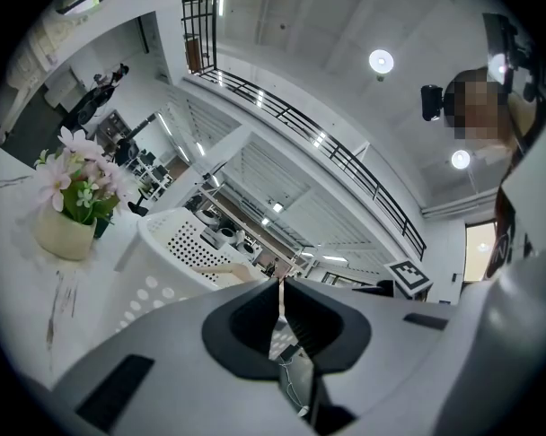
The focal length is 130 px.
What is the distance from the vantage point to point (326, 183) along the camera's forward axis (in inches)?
82.91

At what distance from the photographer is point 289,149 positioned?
6.803ft

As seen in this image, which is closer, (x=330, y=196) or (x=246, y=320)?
(x=246, y=320)

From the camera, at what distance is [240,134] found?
1931mm

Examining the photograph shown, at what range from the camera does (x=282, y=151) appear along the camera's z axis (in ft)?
6.697

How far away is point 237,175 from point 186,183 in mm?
2687

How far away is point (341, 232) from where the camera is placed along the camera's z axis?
3229 mm

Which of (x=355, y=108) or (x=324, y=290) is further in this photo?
(x=355, y=108)

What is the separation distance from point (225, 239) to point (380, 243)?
275.1 centimetres

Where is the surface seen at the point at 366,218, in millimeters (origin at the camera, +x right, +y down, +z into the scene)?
(1708, 19, 2170)

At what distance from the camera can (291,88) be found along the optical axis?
2885 mm

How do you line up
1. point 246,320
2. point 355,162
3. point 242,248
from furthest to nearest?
point 355,162 → point 242,248 → point 246,320

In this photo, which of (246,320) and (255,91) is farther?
(255,91)

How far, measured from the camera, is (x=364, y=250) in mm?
2849

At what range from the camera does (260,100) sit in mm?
2402

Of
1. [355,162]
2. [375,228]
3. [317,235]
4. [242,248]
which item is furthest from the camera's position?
[317,235]

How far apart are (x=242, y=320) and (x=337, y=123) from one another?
4423 millimetres

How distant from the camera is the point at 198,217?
1.714 meters

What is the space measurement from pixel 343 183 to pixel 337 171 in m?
0.229

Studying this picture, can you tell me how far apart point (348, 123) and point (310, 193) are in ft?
8.076

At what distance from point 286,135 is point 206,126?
2.288m

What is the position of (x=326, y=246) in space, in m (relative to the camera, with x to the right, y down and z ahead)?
(1.801, 0.969, 4.356)

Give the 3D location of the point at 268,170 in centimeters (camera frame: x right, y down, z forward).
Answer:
(-9.8, -111.0, 307.4)
